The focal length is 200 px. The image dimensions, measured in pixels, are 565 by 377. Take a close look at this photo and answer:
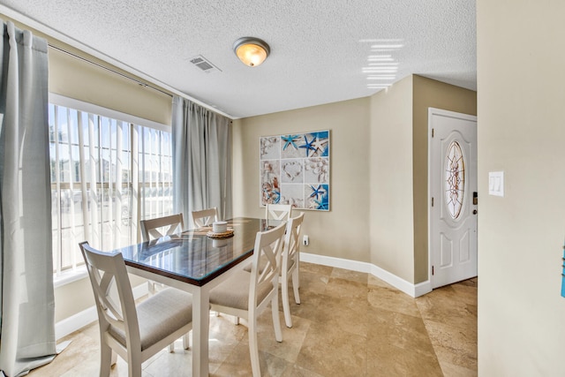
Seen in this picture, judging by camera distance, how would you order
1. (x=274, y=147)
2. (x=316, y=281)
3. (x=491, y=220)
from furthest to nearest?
(x=274, y=147) > (x=316, y=281) > (x=491, y=220)

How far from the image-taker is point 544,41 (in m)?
0.70

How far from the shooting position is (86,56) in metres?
1.78

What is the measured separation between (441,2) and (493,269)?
162cm

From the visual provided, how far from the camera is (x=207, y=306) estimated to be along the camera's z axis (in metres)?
1.04

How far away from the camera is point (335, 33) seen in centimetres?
155

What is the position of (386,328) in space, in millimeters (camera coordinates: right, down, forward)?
(882, 1193, 1702)

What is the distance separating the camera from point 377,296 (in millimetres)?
2193

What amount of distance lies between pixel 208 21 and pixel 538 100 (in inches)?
72.5

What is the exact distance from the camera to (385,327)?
171cm

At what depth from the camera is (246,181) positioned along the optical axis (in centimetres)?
360

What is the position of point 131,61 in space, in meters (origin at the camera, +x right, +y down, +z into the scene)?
(-1.44, -1.21, 1.91)

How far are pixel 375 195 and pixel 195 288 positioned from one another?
241cm

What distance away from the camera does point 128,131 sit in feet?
7.11

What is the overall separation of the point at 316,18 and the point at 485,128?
1.25m

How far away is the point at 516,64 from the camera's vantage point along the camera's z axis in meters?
0.81

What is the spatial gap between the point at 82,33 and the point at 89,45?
0.17 meters

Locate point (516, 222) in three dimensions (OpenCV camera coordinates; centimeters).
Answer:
(96, 14, 82)

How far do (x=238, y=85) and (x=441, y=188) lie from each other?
8.71 ft

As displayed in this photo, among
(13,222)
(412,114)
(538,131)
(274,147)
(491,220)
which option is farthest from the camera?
(274,147)

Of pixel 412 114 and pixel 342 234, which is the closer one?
pixel 412 114

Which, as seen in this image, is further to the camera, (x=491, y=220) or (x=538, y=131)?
(x=491, y=220)
